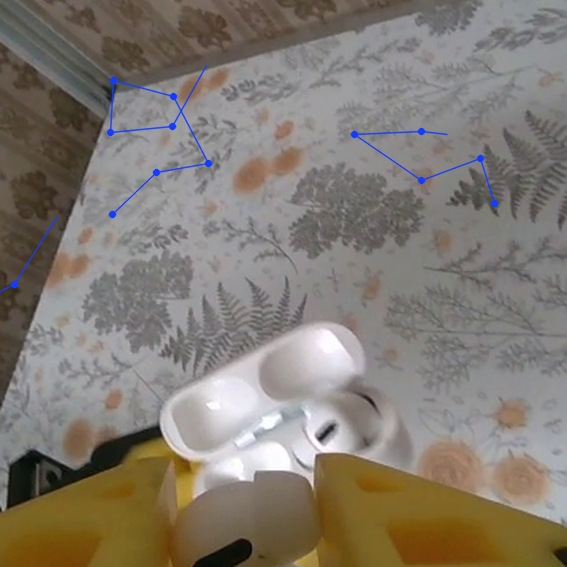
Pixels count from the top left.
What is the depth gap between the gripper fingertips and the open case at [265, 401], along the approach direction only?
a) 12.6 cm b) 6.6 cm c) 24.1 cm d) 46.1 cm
b

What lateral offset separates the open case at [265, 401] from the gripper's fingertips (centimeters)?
Right by 0.7 cm

